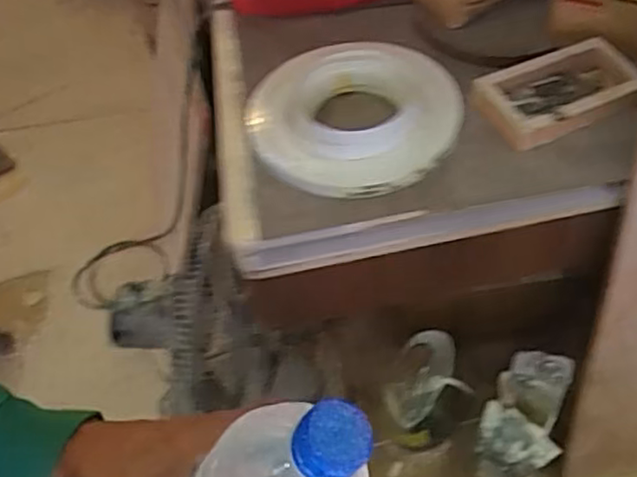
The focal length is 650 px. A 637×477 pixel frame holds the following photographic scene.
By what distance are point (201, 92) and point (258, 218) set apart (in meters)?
0.557

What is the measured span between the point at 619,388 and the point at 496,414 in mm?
237

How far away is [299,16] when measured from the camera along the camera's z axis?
3.399ft

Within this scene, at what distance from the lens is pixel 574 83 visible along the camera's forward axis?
0.888m

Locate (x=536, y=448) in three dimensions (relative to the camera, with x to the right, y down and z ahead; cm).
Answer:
(39.0, 37.5, 115.6)

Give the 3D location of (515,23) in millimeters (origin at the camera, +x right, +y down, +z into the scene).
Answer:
(312, -344, 978)

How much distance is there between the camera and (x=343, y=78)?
907mm

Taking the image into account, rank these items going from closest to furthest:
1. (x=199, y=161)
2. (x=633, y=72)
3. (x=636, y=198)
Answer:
(x=636, y=198) → (x=633, y=72) → (x=199, y=161)

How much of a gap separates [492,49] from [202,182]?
66.0cm

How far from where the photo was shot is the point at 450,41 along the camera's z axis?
1013mm

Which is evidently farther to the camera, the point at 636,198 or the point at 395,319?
the point at 395,319

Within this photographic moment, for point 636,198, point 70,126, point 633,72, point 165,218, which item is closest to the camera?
point 636,198

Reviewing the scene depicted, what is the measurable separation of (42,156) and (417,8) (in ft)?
4.810

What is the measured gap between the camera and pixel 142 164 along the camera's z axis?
1.944 m

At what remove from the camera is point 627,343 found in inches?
38.52

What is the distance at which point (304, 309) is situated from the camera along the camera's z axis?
117.0 centimetres

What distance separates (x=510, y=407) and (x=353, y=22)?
75.2 cm

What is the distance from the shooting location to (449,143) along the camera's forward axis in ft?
2.721

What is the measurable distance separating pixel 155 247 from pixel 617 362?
1.196m

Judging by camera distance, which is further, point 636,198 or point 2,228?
point 2,228

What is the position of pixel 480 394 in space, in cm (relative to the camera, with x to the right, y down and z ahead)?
(36.0, 34.3, 144.1)

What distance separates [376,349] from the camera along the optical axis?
1.463 m

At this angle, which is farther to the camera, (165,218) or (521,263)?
(165,218)
